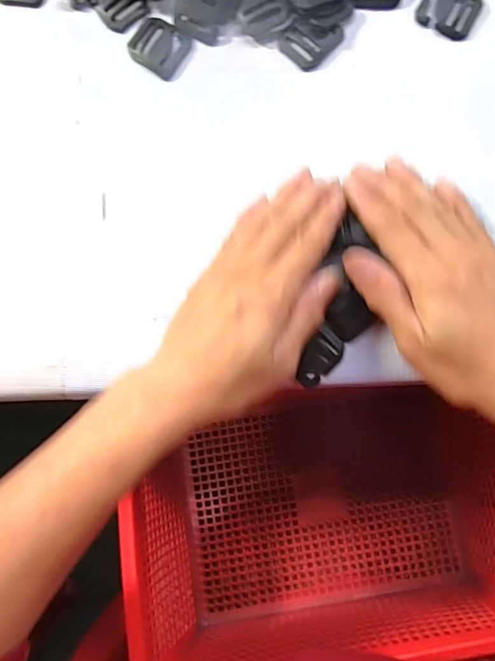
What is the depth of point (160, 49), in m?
0.308
